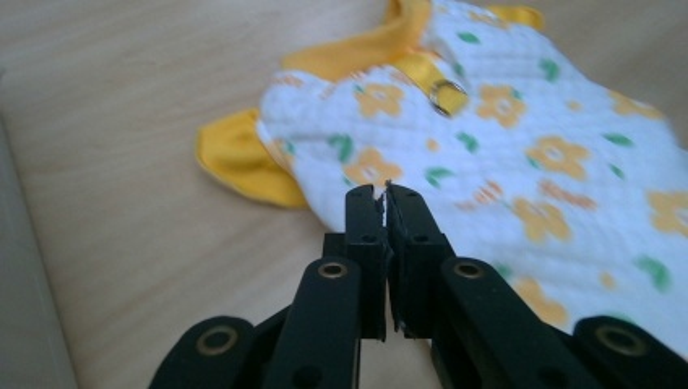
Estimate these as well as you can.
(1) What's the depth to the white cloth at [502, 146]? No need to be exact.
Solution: ~19cm
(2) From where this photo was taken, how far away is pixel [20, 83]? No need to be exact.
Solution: ~22cm
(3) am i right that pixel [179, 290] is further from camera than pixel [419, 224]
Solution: Yes
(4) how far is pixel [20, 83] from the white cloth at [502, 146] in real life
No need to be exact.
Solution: ~30cm
